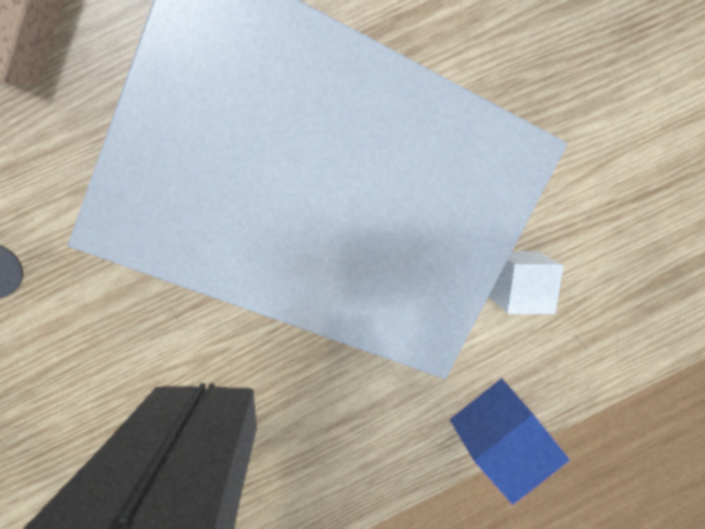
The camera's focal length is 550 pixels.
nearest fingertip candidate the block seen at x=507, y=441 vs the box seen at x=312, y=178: box
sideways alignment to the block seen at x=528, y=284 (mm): right by 92
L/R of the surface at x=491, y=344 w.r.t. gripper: right
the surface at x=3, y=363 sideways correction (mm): left by 146
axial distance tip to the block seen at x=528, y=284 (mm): 170
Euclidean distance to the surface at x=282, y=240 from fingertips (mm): 151
